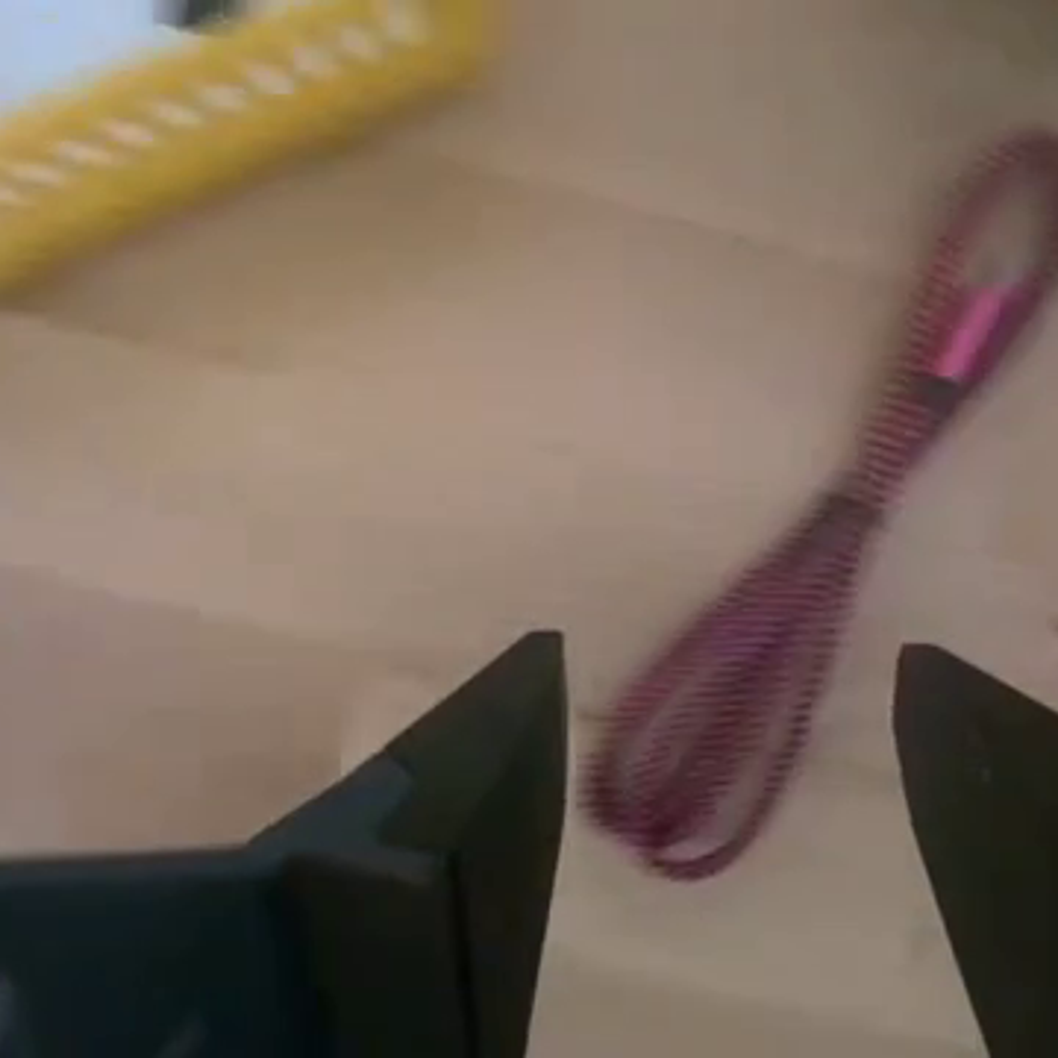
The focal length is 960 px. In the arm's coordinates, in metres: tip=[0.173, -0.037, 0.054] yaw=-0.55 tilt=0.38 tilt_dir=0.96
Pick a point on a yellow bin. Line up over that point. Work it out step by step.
Yellow bin: at (86, 163)
Spot straight below the gripper: (713, 635)
Offset right in the picture ≈ -0.098 m
Offset up in the picture ≈ 0.075 m
Picture right, in the arm's axes = (cos(yaw), sin(yaw)) = (cos(-0.55), sin(-0.55)) = (0.853, -0.523)
Picture up, in the arm's axes = (-sin(yaw), cos(yaw)) = (0.523, 0.853)
Move = offset right × picture right + offset up × picture up = -0.098 × (0.853, -0.523) + 0.075 × (0.523, 0.853) = (-0.044, 0.115) m
New position = tip + move = (0.173, -0.037) + (-0.044, 0.115) = (0.129, 0.078) m
Length of the move = √((-0.044)² + 0.115²) = 0.123 m
Lined up before the move (within 0.02 m)? 0.123 ≥ 0.02, so no
